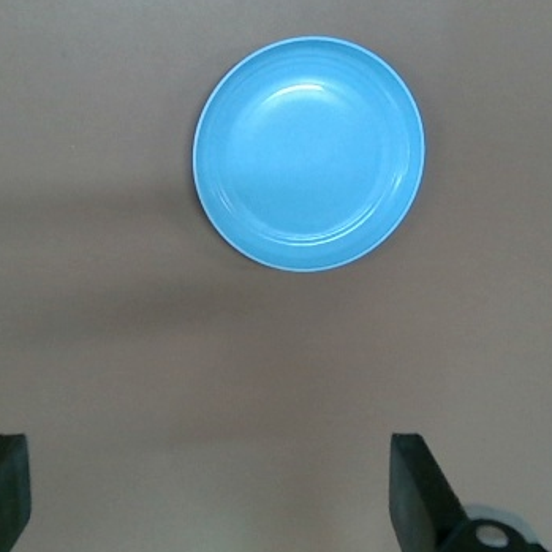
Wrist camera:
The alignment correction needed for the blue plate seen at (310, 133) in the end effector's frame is 62 mm right and 100 mm up.
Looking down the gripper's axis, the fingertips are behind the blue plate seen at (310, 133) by 373 mm.
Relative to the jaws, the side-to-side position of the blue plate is 62 mm right.
